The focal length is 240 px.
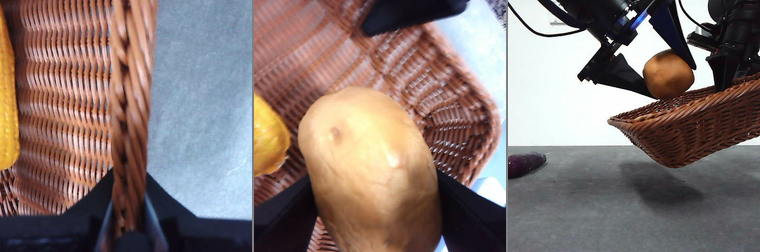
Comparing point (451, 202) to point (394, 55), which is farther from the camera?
point (394, 55)

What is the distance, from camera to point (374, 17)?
0.635 feet

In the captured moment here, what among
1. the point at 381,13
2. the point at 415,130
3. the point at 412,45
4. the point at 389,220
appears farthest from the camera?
the point at 412,45

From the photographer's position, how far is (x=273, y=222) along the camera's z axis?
3.81 inches

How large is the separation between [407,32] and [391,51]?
0.072 feet

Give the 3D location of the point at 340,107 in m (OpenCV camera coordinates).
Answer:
(-0.018, -0.009, 0.110)

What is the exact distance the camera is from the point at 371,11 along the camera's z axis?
0.639ft

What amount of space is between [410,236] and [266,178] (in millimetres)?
152

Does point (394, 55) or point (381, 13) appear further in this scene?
point (394, 55)

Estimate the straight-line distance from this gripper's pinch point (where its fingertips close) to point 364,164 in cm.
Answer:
3.5

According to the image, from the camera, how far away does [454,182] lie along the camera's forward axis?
127mm

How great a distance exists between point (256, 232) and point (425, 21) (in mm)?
165

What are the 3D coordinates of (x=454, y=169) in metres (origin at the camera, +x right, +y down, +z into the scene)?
(0.069, 0.040, 0.221)

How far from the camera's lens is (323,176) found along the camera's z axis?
0.108 m

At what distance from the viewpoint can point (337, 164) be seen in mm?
103

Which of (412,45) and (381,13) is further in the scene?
(412,45)

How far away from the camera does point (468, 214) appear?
10.7 centimetres

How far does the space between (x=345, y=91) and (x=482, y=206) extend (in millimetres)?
84

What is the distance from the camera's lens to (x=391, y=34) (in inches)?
8.54

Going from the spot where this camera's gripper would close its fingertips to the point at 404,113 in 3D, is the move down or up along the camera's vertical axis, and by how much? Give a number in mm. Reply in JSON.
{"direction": "up", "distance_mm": 33}

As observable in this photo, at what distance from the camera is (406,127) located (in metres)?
0.114

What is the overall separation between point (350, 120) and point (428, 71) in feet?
0.470

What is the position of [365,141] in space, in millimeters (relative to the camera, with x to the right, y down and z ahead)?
(-6, 7, 101)

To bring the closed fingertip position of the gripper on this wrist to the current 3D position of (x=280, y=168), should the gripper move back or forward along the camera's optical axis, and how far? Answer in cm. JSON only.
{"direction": "forward", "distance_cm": 8.7}

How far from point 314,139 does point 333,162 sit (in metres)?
0.014

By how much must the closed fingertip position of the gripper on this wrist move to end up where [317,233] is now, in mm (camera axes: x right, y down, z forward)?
(-55, 72, 86)

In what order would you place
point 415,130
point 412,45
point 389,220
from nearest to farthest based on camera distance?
point 389,220 → point 415,130 → point 412,45
